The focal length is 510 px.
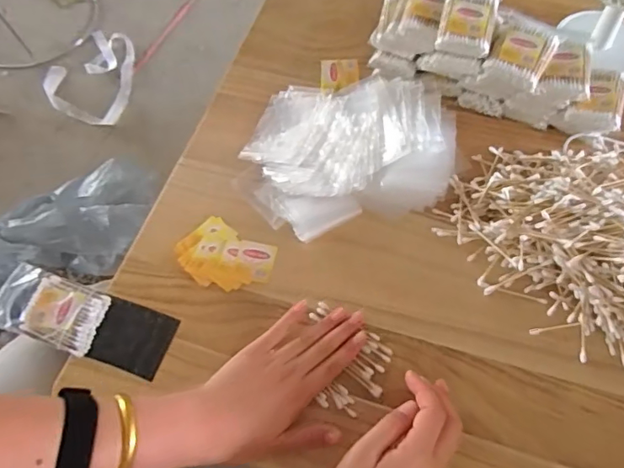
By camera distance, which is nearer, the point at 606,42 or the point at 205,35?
the point at 606,42

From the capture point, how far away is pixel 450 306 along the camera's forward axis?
497 mm

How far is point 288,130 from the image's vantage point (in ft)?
1.984

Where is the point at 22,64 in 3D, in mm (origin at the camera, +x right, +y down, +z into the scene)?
(-703, -420, 1406)

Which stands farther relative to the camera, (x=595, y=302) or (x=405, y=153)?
(x=405, y=153)

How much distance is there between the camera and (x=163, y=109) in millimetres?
1285

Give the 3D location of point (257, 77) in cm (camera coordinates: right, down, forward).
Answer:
(-6.3, -19.4, 65.5)

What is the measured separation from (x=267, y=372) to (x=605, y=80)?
456mm

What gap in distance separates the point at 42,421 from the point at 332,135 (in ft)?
1.233

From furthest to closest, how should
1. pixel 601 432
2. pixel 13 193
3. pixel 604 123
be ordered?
pixel 13 193 > pixel 604 123 > pixel 601 432

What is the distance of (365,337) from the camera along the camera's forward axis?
48.7 cm

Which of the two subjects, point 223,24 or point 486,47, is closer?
point 486,47

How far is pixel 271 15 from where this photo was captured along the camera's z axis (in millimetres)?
693

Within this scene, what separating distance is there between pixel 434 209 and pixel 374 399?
20.6 cm

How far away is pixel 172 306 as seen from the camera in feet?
1.755

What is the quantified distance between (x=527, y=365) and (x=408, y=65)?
36.3cm

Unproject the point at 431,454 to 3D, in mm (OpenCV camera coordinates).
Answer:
(94, 171, 382)

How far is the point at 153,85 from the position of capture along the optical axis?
1.331 metres

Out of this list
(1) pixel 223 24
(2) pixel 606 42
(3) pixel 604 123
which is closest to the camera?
(3) pixel 604 123

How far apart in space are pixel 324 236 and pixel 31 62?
46.75 inches

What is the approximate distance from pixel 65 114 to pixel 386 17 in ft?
3.200

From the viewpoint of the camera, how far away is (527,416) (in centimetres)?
43.9

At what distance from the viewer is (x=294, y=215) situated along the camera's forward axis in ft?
1.807
